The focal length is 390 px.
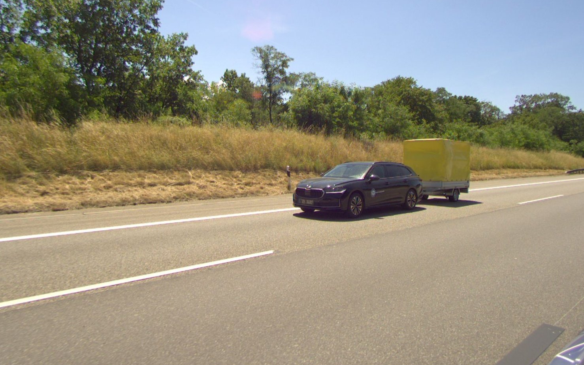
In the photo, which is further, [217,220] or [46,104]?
[46,104]

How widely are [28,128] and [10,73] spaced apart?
10.1 ft

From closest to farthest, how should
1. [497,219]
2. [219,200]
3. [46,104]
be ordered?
[497,219]
[219,200]
[46,104]

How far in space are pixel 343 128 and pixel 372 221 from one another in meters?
20.2

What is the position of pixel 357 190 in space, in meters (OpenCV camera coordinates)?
(1.70, 0.21, 10.52)

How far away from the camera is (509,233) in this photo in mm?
8321

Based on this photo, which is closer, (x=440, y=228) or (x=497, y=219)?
(x=440, y=228)

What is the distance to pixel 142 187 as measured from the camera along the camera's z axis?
527 inches

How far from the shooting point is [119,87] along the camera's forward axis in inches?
918

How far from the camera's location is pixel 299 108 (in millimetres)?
26926

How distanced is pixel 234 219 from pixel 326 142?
49.5ft

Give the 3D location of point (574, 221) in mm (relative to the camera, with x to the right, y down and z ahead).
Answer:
(6814, 875, 10304)

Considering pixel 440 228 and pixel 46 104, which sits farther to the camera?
pixel 46 104

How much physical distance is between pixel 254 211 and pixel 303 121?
1637 cm

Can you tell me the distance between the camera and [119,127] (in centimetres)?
1594

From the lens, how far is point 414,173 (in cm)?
1287

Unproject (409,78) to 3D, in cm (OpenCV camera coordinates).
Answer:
(1416, -1213, 4840)

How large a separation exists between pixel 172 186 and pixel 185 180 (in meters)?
0.76

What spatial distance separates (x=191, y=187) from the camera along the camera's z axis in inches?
572

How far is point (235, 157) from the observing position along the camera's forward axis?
18.2m

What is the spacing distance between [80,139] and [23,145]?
196 cm

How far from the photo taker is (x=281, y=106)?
36.0 meters

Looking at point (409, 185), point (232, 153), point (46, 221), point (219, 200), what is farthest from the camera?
point (232, 153)
